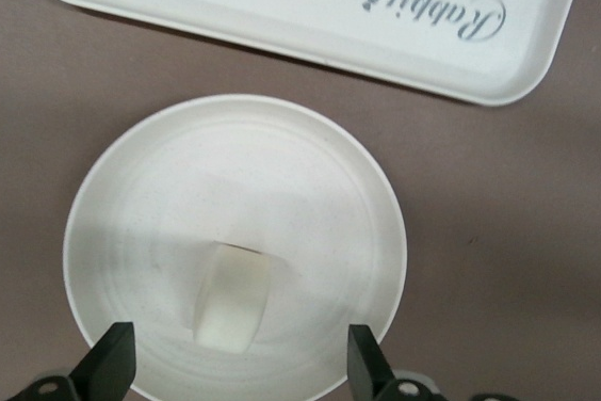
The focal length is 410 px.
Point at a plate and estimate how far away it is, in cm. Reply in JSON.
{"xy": [234, 159], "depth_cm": 24.5}
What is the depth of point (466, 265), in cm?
27.8
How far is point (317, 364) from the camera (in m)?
0.26
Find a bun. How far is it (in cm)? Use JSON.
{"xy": [230, 298], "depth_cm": 22.7}
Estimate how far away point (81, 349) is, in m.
0.27
